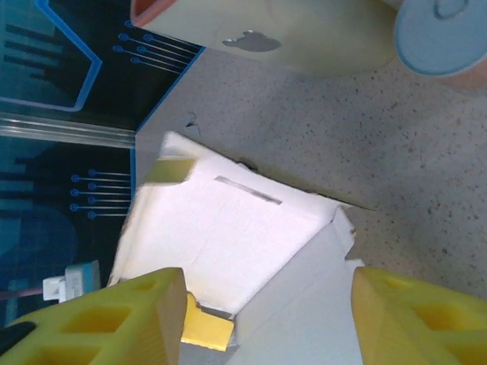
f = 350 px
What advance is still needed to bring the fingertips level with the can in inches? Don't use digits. Six inches
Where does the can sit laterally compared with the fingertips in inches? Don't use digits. Right: five inches
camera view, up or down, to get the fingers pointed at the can Up
